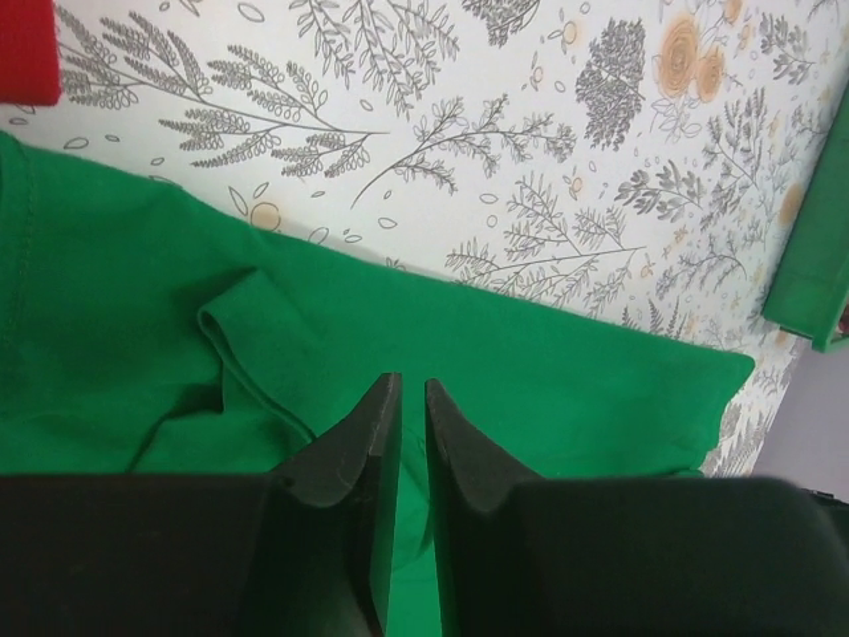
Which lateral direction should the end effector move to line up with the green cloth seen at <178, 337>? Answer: left
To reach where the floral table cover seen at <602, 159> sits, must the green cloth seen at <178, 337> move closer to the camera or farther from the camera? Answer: farther
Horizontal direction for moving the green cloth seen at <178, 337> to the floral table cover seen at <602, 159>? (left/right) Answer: right
